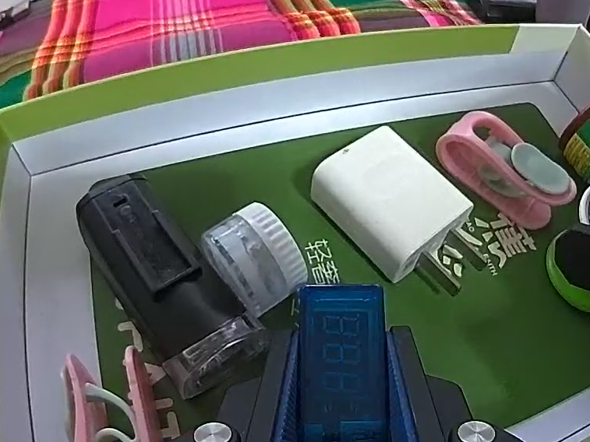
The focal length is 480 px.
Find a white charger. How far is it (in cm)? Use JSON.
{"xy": [379, 190], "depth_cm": 13.9}
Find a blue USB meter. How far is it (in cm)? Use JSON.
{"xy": [344, 390], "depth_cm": 10.8}
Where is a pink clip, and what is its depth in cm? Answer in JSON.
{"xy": [461, 151], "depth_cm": 15.8}
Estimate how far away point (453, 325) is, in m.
0.138
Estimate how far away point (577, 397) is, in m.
0.126
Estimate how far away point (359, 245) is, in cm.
14.5
